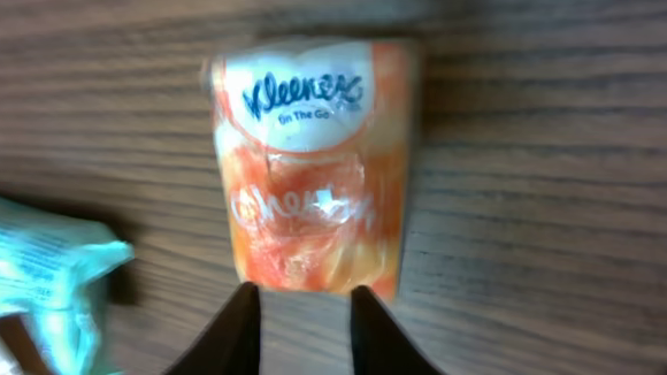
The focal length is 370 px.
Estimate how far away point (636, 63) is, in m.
0.094
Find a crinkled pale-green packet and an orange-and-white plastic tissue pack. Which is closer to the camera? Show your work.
Crinkled pale-green packet: pixel (33, 255), depth ≈ 14.5 cm
Orange-and-white plastic tissue pack: pixel (314, 94), depth ≈ 8.5 cm
Depths: 8.5 < 14.5
Answer: orange-and-white plastic tissue pack
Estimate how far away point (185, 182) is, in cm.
14.9
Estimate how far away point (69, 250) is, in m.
0.144
